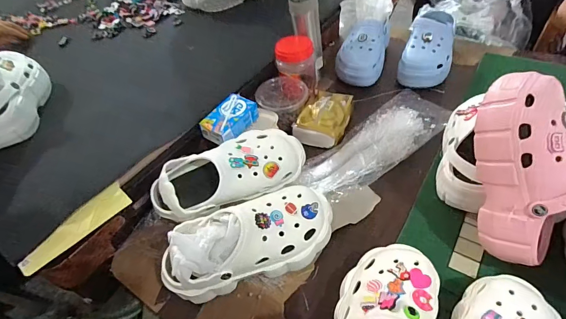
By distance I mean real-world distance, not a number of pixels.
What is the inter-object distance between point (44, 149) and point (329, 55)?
2.354 feet

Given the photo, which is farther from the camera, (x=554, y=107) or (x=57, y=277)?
(x=57, y=277)

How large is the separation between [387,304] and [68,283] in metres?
0.517

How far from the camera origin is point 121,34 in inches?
37.38

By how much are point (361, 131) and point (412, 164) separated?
0.384 ft

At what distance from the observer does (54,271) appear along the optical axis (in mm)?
533

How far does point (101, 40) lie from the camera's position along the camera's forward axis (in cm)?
93.2

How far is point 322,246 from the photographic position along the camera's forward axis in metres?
0.544

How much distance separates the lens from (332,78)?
88.5cm

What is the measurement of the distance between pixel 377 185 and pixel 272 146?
0.701 feet

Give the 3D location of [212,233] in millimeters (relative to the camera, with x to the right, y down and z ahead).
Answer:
(-92, 97, 446)

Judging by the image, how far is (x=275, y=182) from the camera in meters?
0.567

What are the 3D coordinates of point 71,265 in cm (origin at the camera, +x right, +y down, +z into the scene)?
(-34.8, 17.5, 55.8)

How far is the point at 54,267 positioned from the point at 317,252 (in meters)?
0.412

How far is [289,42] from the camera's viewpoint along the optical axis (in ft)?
2.648

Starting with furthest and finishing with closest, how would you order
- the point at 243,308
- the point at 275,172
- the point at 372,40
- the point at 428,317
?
the point at 372,40, the point at 275,172, the point at 243,308, the point at 428,317

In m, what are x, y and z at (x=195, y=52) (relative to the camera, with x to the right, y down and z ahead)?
(-0.231, -0.283, 0.897)

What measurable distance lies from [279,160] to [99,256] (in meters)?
0.362

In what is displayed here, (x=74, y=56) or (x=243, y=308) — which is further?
(x=74, y=56)

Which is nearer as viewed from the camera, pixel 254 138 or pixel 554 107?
pixel 554 107

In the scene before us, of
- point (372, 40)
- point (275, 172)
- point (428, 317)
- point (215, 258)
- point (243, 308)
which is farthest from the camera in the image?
point (372, 40)

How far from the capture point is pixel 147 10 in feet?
3.318

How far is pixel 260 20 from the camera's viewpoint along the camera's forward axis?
101.2cm
